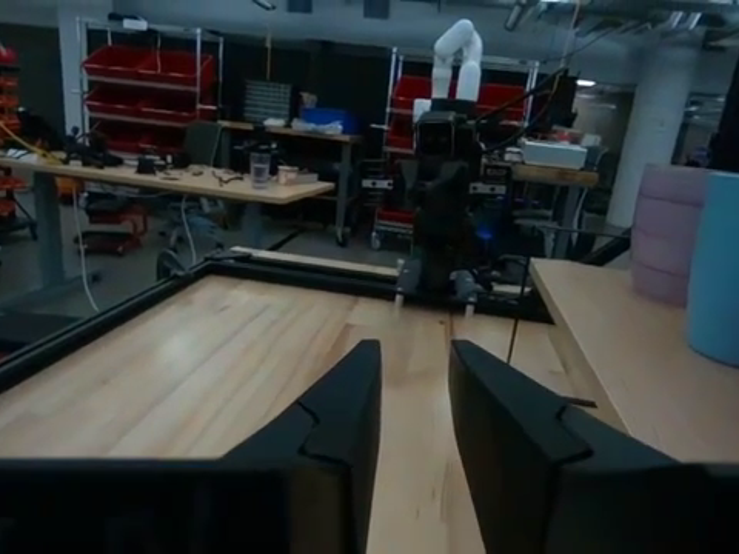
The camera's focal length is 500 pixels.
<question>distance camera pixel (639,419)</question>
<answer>About 0.22 m</answer>
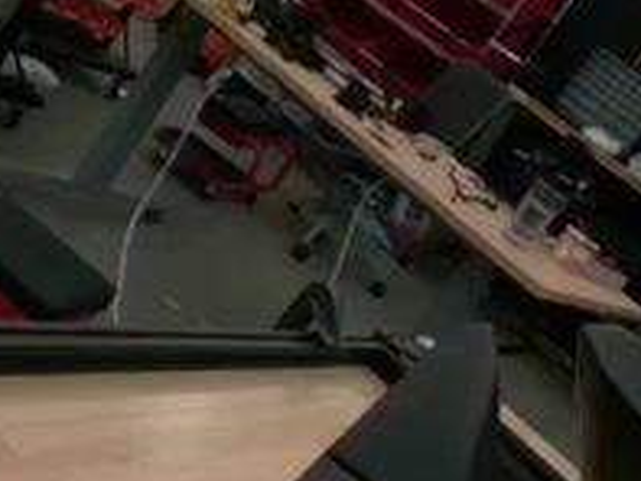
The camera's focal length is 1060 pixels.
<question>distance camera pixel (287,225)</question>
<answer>About 4.27 m</answer>
